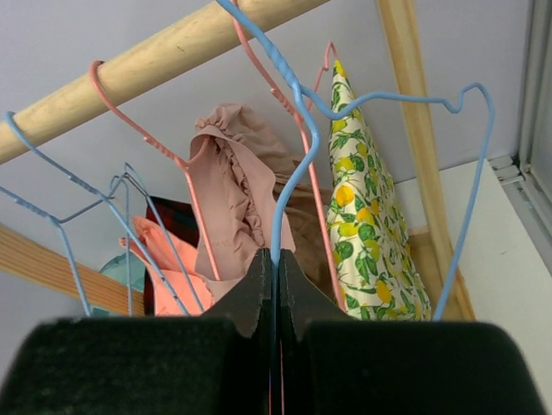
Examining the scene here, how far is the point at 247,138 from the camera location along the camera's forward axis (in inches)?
16.32

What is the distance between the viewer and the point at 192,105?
0.600 m

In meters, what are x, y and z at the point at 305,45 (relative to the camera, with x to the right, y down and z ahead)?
(0.045, -0.245, 0.519)

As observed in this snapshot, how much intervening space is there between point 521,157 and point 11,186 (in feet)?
3.546

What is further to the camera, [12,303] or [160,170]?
[12,303]

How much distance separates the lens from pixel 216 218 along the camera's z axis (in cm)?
38.2

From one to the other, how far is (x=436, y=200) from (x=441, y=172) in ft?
1.500

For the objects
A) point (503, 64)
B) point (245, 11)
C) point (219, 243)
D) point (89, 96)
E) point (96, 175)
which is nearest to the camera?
point (245, 11)

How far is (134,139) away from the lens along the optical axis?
0.654 meters

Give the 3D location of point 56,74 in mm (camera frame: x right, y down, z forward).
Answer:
(-348, -211, 545)

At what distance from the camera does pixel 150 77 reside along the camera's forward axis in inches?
8.92

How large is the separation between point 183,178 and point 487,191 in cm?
62.2

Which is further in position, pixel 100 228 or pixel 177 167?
pixel 100 228

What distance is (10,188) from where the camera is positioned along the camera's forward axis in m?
0.755

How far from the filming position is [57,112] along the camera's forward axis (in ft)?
0.824

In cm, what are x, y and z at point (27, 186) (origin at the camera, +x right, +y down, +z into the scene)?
(-54.4, -4.5, 75.1)

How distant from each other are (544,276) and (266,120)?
532mm

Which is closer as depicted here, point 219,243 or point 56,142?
point 219,243

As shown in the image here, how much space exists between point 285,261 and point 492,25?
1.865 feet

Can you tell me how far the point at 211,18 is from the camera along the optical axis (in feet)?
0.655

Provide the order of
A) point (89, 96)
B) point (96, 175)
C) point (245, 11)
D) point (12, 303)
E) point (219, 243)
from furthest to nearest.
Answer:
point (12, 303), point (96, 175), point (219, 243), point (89, 96), point (245, 11)

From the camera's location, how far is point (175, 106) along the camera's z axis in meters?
0.599

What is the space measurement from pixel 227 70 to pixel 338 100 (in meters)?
0.221
